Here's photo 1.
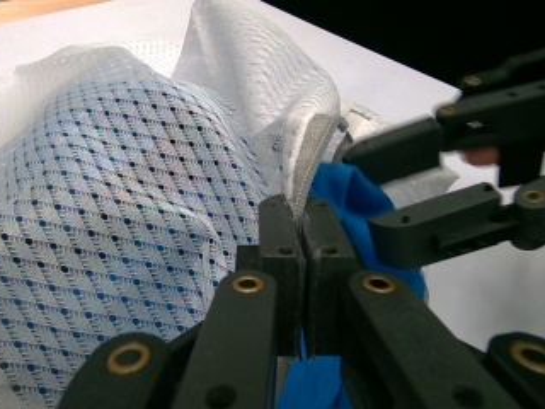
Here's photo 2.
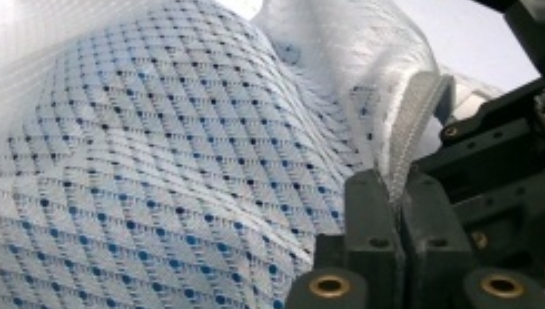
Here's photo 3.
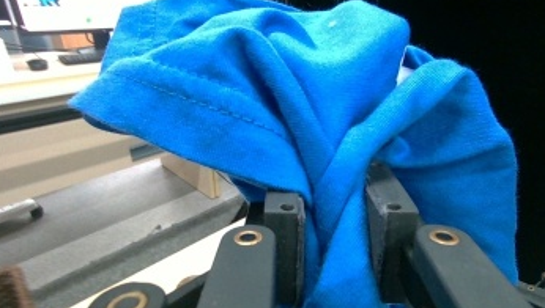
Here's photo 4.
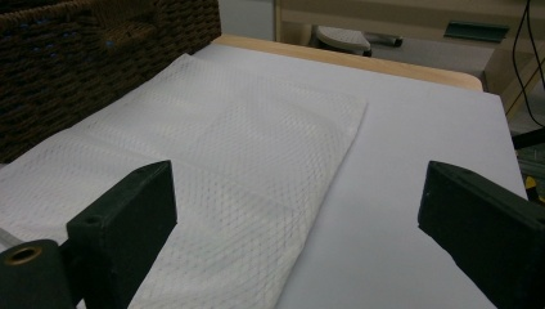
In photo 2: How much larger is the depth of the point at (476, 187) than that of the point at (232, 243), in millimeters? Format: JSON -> {"answer_mm": 47}
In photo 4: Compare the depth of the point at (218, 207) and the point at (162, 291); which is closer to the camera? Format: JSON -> {"answer": "point at (162, 291)"}
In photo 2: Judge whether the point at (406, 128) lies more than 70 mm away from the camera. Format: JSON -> {"answer": true}
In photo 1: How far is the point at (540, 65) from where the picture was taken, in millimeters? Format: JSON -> {"answer_mm": 161}
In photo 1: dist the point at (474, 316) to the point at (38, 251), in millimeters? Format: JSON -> {"answer_mm": 206}
